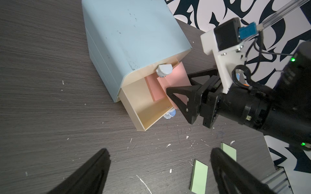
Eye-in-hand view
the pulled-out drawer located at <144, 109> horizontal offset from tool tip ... Left: 0.032 meters
